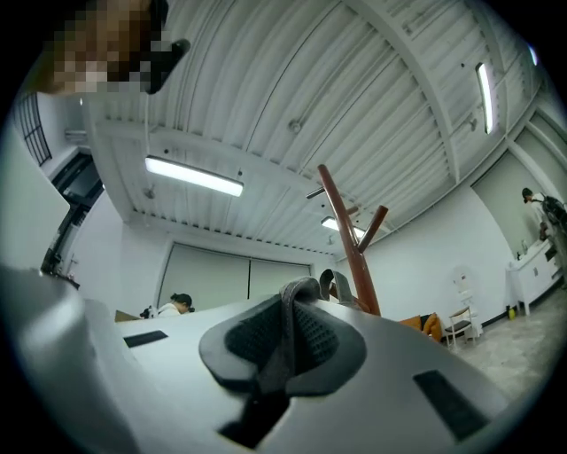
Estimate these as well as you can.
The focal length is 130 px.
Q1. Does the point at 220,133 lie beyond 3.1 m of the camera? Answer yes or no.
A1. No

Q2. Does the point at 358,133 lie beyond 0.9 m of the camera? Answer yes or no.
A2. Yes

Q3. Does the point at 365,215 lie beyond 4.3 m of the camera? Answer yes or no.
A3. No

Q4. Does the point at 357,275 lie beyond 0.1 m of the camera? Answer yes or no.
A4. Yes

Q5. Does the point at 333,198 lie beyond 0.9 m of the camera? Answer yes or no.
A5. No

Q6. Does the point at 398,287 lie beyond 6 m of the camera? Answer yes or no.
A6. No

